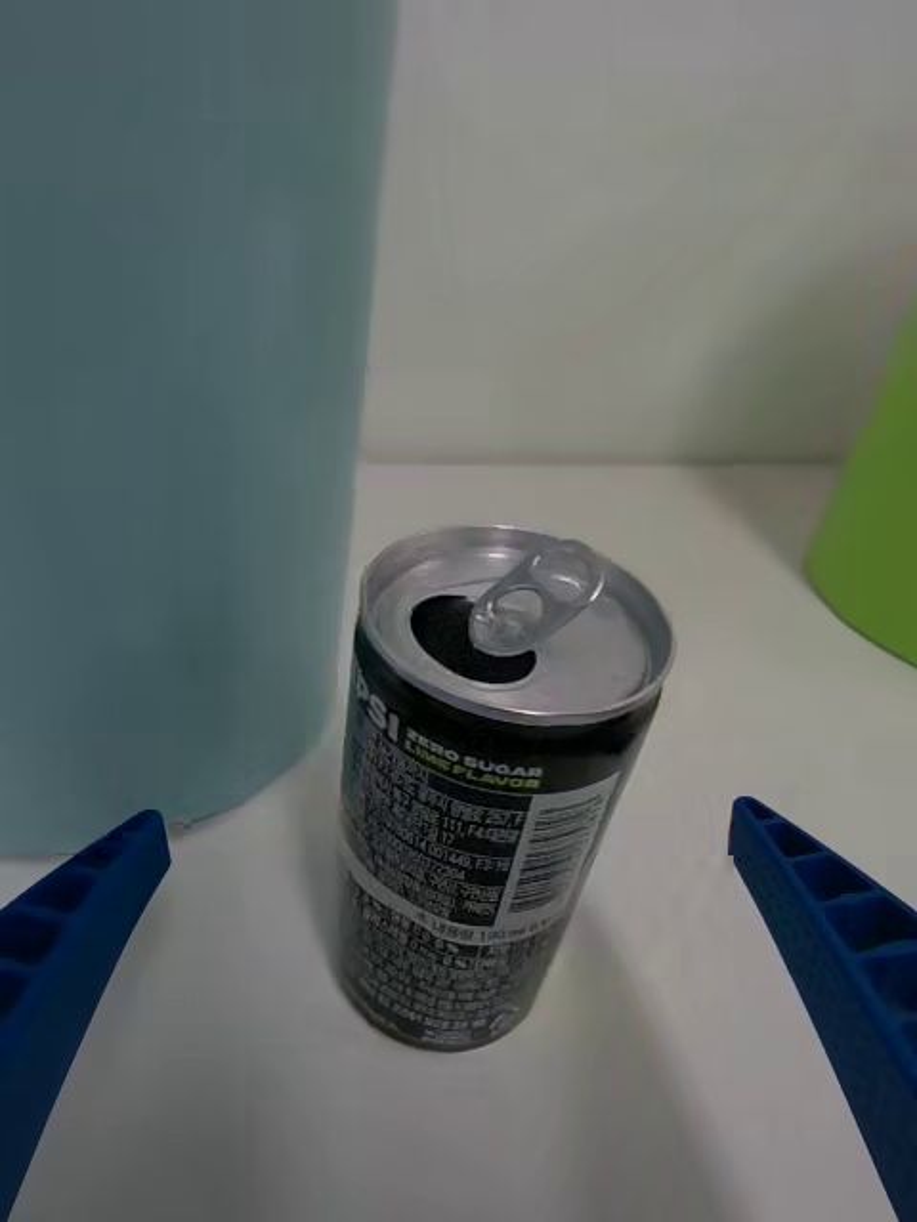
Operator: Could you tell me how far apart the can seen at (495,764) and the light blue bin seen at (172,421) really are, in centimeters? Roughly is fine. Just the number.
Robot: 8
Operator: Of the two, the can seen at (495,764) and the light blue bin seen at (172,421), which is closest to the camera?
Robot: can
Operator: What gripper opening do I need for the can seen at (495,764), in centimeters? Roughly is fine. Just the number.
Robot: 5
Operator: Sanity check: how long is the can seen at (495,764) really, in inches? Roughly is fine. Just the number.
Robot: 4
